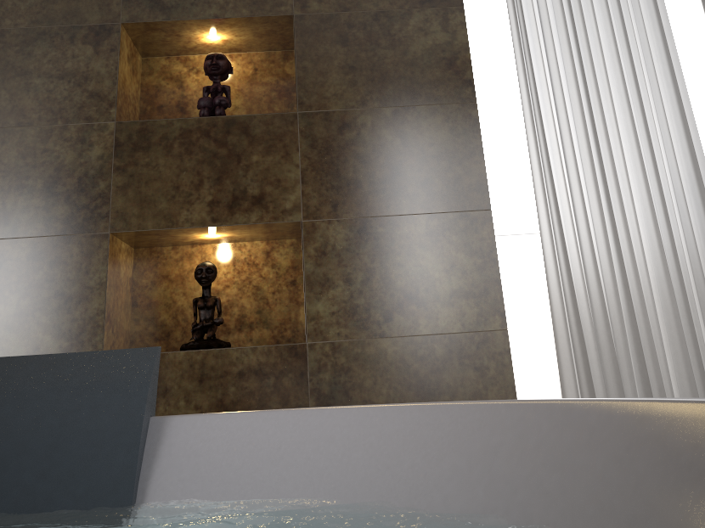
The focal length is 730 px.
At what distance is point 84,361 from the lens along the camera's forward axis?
145 centimetres

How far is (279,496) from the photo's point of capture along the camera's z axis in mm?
1213

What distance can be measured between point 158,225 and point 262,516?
4.55ft

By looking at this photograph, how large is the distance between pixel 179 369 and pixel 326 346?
423mm

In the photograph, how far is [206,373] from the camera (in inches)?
87.3

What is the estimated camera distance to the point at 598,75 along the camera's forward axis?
2.36 m

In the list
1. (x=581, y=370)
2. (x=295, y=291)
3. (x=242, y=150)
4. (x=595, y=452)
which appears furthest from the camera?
(x=295, y=291)

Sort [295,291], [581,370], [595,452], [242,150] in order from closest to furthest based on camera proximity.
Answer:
[595,452], [581,370], [242,150], [295,291]

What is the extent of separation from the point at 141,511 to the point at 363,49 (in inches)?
64.4

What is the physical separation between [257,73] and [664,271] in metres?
1.52

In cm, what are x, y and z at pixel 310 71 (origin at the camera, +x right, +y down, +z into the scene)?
(-14, -63, 236)

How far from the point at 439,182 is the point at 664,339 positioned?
789 mm

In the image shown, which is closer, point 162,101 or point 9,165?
point 9,165

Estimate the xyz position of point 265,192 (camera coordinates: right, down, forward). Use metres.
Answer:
(-0.27, -0.22, 2.30)

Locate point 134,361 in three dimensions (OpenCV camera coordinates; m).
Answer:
(-0.40, 0.17, 1.44)

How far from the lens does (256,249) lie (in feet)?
8.40

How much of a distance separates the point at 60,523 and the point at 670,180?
76.3 inches

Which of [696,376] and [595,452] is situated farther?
[696,376]

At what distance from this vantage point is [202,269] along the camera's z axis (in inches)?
91.2

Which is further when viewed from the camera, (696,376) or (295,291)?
(295,291)

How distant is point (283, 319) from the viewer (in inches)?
99.6

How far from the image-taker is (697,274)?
7.35ft

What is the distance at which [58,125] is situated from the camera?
2.32 meters
